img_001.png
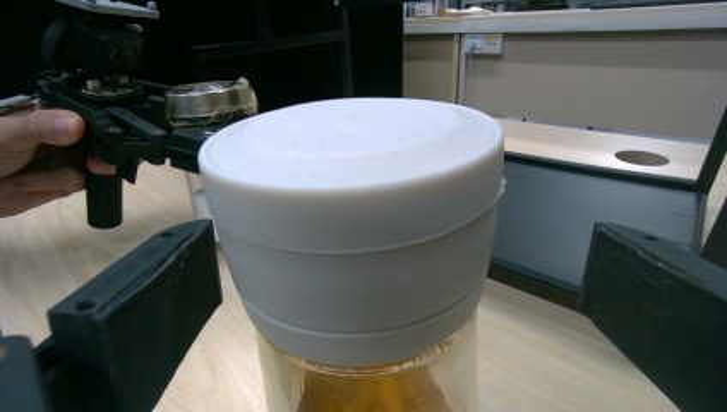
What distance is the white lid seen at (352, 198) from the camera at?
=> 0.053 m
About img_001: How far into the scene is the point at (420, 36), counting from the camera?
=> 1.847 m
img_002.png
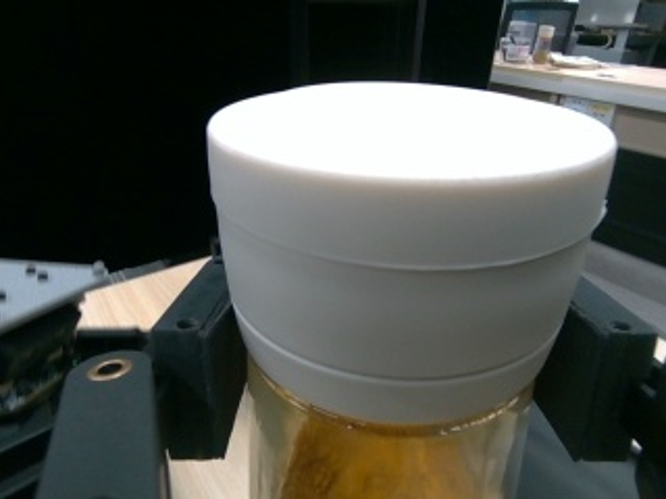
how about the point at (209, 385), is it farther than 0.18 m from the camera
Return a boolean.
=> false
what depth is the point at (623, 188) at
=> 1.511 m
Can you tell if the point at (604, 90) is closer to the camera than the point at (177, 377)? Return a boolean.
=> false
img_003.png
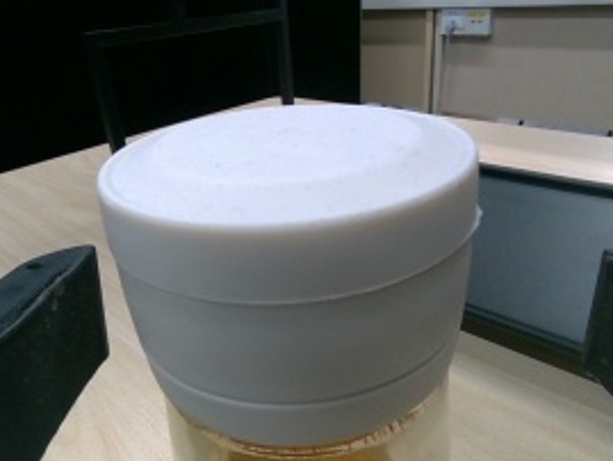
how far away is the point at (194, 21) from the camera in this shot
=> 0.431 m
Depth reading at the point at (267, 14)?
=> 0.492 m
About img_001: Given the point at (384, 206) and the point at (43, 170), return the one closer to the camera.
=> the point at (384, 206)
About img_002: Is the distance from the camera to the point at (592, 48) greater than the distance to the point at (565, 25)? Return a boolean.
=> true
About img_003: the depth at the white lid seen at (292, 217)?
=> 0.059 m
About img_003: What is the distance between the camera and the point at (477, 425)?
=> 0.211 m
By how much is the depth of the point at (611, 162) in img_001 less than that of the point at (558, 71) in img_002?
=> 1.179 m
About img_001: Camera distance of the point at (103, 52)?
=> 0.273 m
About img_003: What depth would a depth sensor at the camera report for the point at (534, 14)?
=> 1.534 m
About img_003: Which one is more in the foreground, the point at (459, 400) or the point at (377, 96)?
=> the point at (459, 400)
